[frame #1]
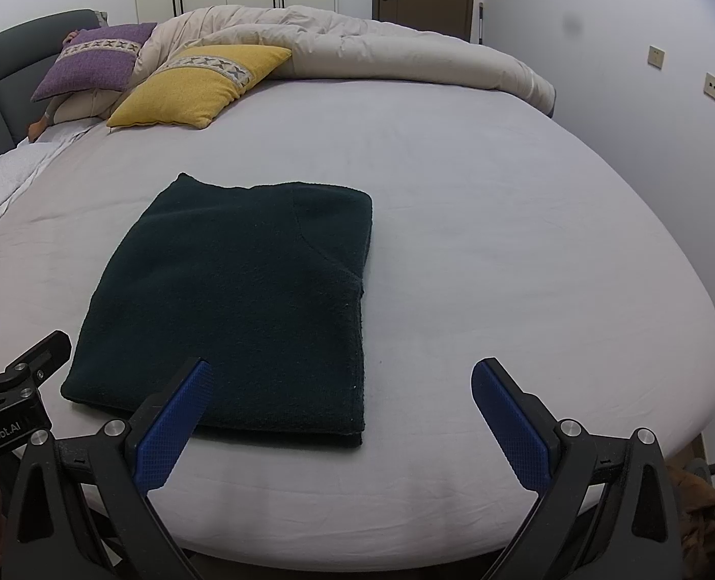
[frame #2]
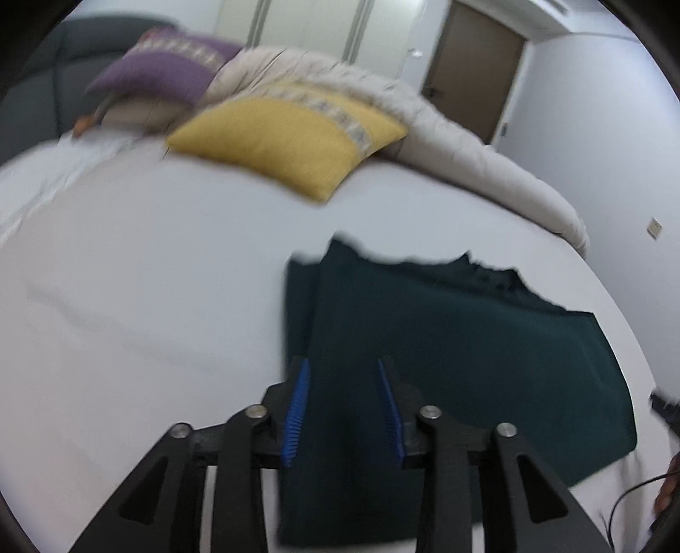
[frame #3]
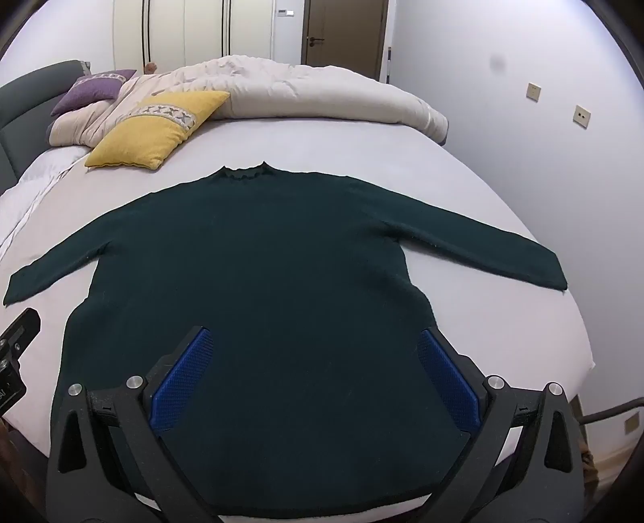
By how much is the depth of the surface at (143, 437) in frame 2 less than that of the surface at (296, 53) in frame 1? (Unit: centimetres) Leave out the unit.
58.3
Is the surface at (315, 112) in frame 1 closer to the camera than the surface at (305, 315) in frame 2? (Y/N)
N
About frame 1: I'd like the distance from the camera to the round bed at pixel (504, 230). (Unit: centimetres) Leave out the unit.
32.0
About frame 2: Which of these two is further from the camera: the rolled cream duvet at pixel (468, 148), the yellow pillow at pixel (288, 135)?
rolled cream duvet
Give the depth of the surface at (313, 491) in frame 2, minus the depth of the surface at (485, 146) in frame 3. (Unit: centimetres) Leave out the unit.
-103.8
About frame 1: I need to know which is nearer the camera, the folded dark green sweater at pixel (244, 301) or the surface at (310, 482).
surface at (310, 482)
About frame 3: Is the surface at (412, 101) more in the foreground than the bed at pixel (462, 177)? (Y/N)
N
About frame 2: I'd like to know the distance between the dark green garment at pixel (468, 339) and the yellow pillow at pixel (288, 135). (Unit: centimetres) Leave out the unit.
39.2
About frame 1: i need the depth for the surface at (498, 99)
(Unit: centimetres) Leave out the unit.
69.4
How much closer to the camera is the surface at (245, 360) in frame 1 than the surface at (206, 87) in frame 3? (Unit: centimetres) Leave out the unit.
63.3
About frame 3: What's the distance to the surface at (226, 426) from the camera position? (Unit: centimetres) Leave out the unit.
21.8
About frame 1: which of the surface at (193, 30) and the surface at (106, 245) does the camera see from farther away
surface at (193, 30)
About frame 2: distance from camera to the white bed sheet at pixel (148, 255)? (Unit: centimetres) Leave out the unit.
21.6
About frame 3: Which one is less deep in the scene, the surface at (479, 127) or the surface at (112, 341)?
surface at (112, 341)
